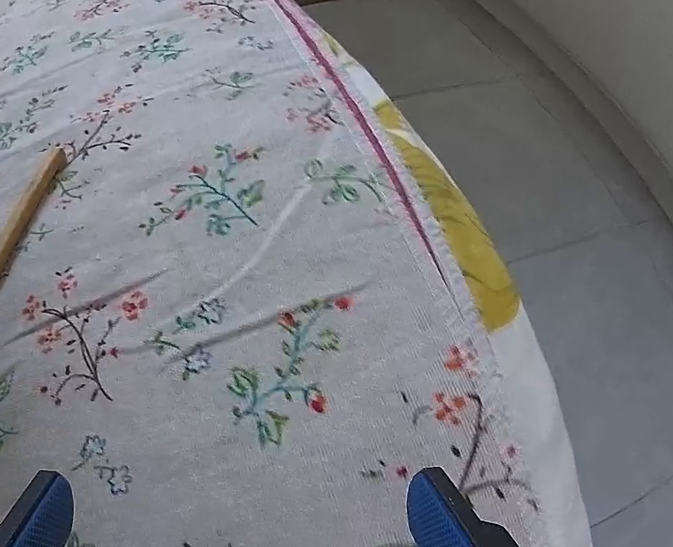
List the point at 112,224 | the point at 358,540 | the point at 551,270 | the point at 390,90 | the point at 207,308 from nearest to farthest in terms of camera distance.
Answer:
1. the point at 358,540
2. the point at 207,308
3. the point at 112,224
4. the point at 551,270
5. the point at 390,90

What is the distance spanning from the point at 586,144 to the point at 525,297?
0.981 feet

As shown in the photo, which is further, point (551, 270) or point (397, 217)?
point (551, 270)

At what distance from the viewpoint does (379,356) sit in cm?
15.1

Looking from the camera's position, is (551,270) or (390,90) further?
(390,90)

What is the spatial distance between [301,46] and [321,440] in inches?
7.48

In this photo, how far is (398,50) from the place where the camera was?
29.22 inches

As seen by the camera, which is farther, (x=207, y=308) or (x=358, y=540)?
(x=207, y=308)

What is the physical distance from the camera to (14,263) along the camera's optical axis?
17.5 cm

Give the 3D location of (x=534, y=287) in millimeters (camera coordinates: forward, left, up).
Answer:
(529, -225, -10)

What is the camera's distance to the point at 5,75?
0.255m

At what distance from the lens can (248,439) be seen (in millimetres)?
139

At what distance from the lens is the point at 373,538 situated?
0.123 meters

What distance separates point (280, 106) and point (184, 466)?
15.4 cm

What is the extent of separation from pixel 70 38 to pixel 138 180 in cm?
16.6

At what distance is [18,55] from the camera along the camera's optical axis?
0.869 ft

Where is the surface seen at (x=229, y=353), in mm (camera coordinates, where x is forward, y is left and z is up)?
(154, 34, -25)

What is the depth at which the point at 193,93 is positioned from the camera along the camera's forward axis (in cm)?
22.2

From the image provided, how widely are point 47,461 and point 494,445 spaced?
0.467 ft

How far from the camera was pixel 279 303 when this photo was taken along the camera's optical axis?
16.2cm

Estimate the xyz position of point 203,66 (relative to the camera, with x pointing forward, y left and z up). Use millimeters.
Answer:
(234, 64, 109)

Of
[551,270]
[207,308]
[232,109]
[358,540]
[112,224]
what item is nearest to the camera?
[358,540]

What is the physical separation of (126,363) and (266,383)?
1.92 inches
